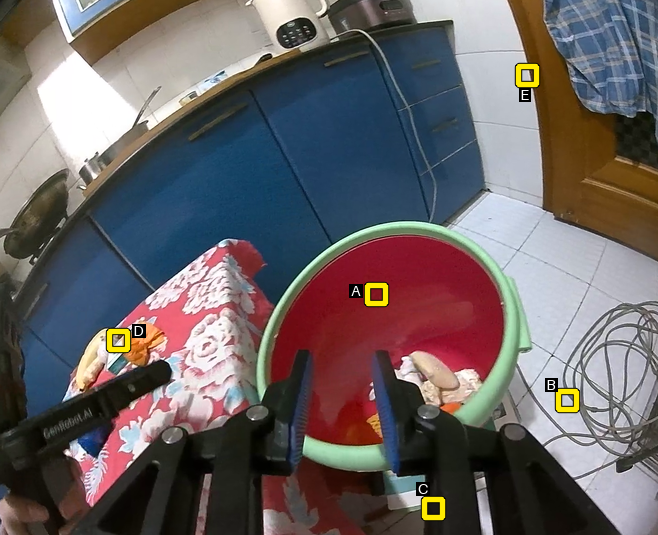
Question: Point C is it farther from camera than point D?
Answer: No

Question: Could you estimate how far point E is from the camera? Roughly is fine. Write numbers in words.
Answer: Sixty-two centimetres

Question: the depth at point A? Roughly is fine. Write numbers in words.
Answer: Thirty-seven centimetres

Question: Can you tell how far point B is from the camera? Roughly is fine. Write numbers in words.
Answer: Forty-five centimetres

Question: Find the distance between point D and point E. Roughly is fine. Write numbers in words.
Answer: One hundred thirty centimetres

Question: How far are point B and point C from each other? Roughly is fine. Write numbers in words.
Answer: Seventy-three centimetres

